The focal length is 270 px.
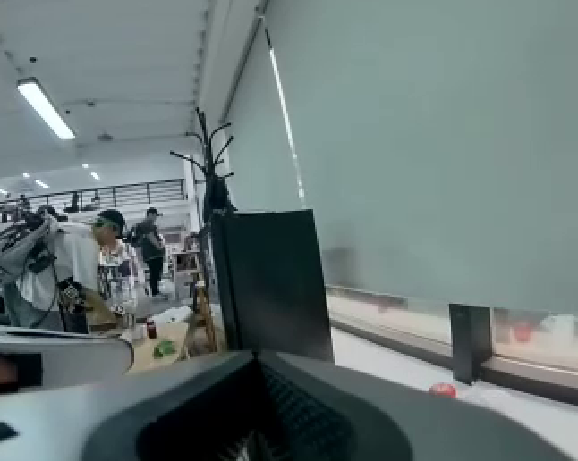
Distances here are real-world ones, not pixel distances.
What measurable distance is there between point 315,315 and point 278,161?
3.688ft

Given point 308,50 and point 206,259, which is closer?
point 206,259

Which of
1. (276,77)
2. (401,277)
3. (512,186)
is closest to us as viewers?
(512,186)

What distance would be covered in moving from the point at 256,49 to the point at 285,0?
0.576 m

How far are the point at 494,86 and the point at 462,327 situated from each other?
684mm

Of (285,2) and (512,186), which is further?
(285,2)

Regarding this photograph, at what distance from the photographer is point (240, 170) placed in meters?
2.718

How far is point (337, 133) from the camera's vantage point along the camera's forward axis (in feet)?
3.722

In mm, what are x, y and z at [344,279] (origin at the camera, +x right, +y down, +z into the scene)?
(263, 233, 1266)

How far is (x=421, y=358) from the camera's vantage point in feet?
3.179

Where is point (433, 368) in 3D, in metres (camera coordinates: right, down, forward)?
(0.532, 0.503, 0.876)

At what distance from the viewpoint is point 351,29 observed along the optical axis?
2.969 feet

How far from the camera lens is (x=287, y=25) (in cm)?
134.5

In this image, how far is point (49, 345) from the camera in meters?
0.111

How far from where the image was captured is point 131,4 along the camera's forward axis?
1.499m

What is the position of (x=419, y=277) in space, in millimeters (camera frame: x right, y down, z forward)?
(429, 156, 847)

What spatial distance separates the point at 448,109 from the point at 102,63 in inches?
114.50

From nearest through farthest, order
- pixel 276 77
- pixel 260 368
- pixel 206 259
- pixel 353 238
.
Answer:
pixel 260 368 → pixel 206 259 → pixel 353 238 → pixel 276 77

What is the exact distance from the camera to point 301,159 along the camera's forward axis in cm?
148.3

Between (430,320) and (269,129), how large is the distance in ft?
5.069

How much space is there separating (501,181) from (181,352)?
1.538 metres

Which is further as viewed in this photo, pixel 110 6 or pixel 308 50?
pixel 110 6

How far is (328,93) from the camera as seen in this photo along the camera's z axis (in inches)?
44.85
